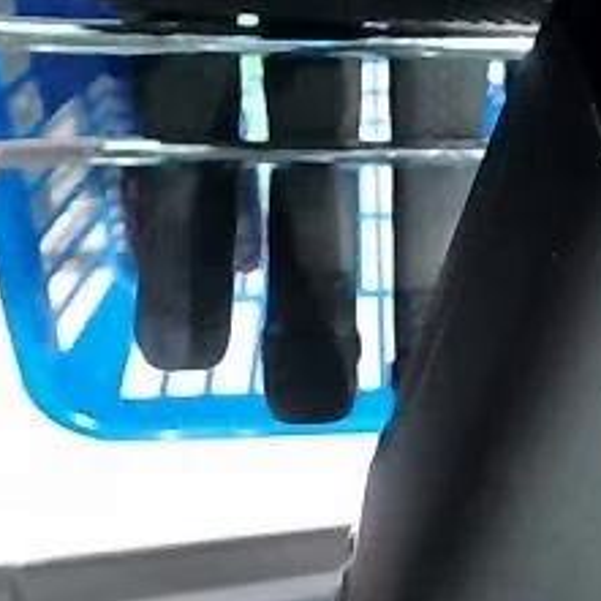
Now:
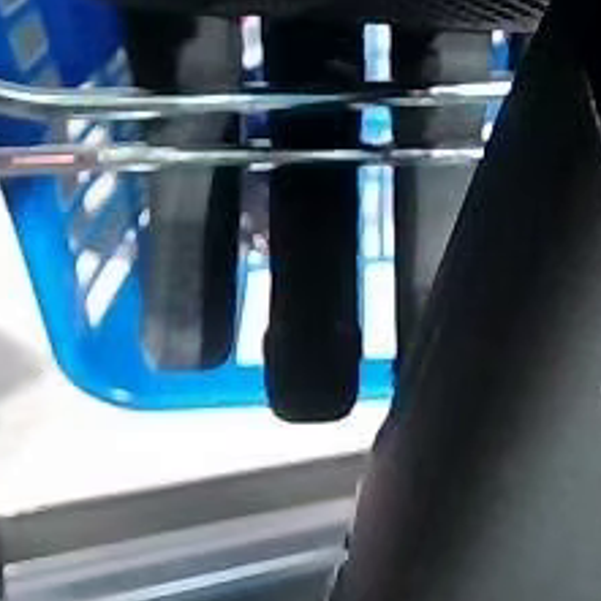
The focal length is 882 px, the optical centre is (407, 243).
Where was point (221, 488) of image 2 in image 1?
[219, 552]
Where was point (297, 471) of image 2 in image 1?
[286, 542]
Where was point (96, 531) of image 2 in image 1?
[107, 586]
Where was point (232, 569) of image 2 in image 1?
out of view
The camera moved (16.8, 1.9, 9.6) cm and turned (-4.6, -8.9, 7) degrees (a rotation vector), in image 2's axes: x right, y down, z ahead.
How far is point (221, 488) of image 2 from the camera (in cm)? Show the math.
Same point in image 1: (219, 552)
Lens distortion: small
Corrected for the turn = (219, 552) rotated by (4.6, 8.9, -7) degrees = (394, 481)
Shift in x = 394 - 221 = 173 px
Pixels from centre = 394 - 407 = -13 px
Depth = (focal length * move right - pixels from centre * move ahead) / shift = (882 * 16.8 - (-13) * 9.6) / 173 = (14817.6 - (-124.8)) / 173 = 14942.4 / 173 = 86.4 cm
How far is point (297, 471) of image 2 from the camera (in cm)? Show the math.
Same point in image 1: (286, 542)
Lens distortion: small
Corrected for the turn = (286, 542) rotated by (4.6, 8.9, -7) degrees = (457, 467)
Shift in x = 457 - 297 = 160 px
Pixels from centre = 457 - 407 = 50 px
Depth = (focal length * move right - pixels from centre * move ahead) / shift = (882 * 16.8 - 50 * 9.6) / 160 = (14817.6 - 480) / 160 = 14337.6 / 160 = 89.6 cm
